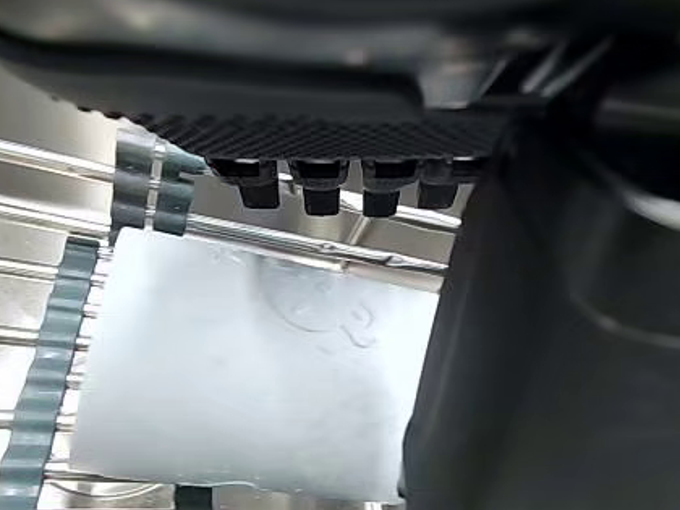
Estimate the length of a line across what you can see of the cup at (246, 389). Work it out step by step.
True span: about 7.7 cm
Edges: (228, 484), (273, 257)
Apparent span = sqrt((273 - 228)^2 + (484 - 257)^2) = 231 px
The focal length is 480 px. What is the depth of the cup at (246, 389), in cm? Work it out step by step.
Depth = focal length * true span / apparent span = 480 * 7.7 / 231 = 16.0 cm
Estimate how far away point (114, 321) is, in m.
0.153
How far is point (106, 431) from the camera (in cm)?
14.3
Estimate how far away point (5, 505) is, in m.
0.136
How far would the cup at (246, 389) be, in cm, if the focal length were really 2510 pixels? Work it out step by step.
Depth = focal length * true span / apparent span = 2510 * 7.7 / 231 = 83.7 cm
